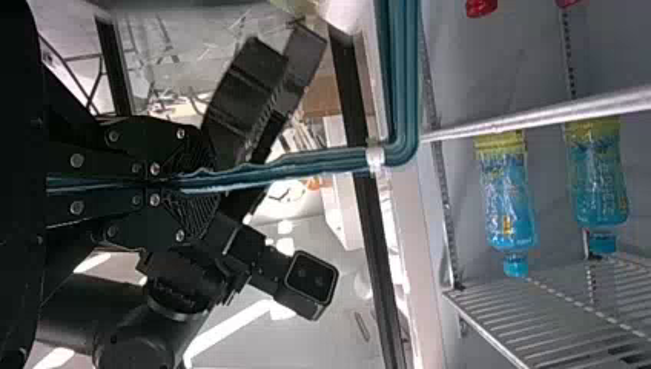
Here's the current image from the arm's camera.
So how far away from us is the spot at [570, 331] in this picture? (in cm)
47.6 centimeters from the camera.
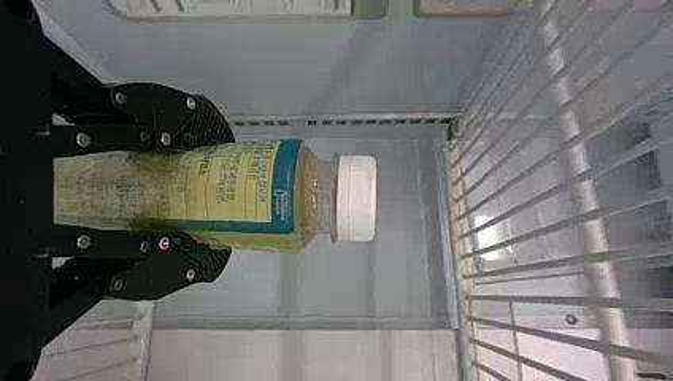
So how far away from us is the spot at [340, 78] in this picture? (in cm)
27.0 centimeters from the camera.
